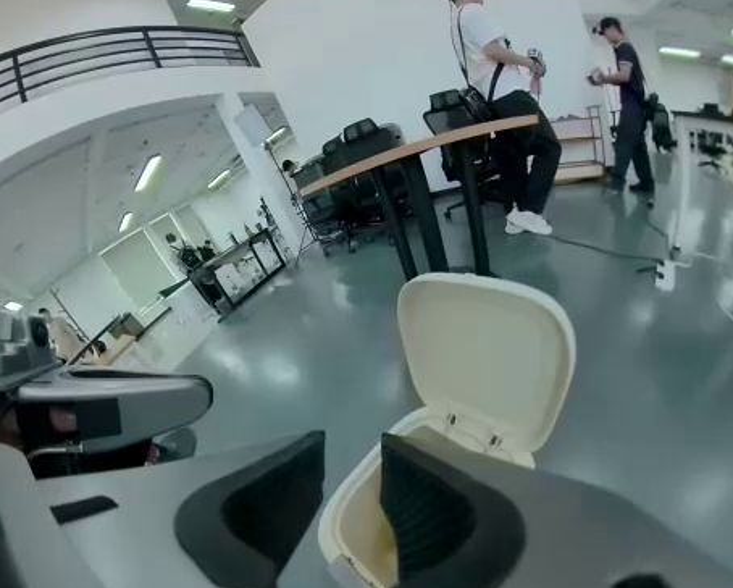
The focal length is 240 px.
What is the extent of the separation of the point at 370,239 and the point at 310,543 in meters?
2.408

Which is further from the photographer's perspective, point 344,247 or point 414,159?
point 344,247

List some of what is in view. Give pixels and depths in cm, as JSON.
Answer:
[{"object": "cream plastic trash bin", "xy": [481, 348], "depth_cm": 23.3}]

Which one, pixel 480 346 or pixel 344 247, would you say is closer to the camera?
pixel 480 346

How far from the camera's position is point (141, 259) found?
16.652 ft

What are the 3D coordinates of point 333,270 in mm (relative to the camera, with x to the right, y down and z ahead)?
(-296, -213, 2193)

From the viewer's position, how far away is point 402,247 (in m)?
1.291

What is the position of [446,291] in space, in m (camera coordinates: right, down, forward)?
(0.073, -0.003, 0.219)

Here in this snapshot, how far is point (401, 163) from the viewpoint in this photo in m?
0.799

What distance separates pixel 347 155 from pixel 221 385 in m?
2.293

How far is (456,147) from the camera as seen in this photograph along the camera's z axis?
98.2 cm

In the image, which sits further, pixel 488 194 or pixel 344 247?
pixel 344 247

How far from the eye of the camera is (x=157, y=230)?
5.026m

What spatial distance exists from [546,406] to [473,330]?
106 mm

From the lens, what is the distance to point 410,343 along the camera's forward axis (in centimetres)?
30.2

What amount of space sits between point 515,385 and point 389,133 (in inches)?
99.38

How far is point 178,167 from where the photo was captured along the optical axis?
398.0cm

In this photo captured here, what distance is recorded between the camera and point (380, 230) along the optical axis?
8.639 ft
